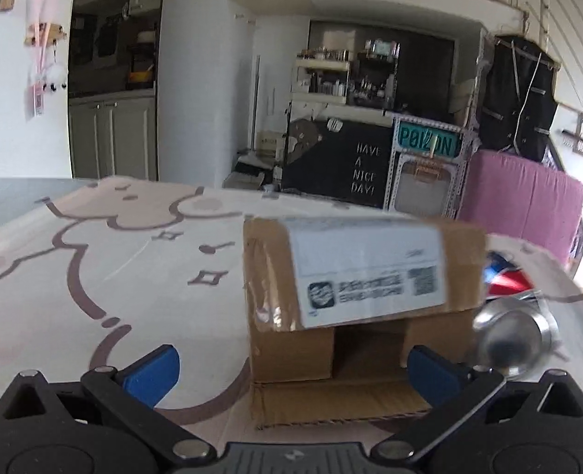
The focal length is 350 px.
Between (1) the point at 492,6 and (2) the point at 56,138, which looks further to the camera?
(1) the point at 492,6

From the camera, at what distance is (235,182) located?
7.272 ft

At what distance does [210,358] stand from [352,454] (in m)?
0.16

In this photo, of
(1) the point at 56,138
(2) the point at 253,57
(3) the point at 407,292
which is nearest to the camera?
(3) the point at 407,292

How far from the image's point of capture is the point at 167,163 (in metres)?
2.11

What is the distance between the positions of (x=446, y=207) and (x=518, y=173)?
47.8cm

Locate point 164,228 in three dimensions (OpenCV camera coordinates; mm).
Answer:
(-144, -11, 377)

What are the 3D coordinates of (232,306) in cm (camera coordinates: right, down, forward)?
(-4.4, 5.2, 25.3)

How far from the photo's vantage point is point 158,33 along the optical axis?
1.79 m

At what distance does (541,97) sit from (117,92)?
258.0cm

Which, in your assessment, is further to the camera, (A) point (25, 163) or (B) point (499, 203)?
(B) point (499, 203)

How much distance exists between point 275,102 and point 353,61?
0.64 m

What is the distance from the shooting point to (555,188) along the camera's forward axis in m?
1.44

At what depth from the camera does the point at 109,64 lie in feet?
7.71

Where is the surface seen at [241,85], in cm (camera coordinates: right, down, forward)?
(-32.8, -99.8, 210.7)

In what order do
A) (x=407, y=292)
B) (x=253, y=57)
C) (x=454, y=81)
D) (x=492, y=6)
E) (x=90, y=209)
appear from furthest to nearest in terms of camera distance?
(x=253, y=57)
(x=454, y=81)
(x=492, y=6)
(x=90, y=209)
(x=407, y=292)

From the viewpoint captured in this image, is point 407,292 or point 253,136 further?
point 253,136

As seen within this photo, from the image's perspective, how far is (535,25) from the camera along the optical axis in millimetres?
1271

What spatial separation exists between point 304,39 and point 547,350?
2.34 meters

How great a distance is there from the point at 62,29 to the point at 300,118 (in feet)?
4.57

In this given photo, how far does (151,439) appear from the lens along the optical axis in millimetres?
61

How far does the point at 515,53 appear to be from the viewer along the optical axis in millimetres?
1352

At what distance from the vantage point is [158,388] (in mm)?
110
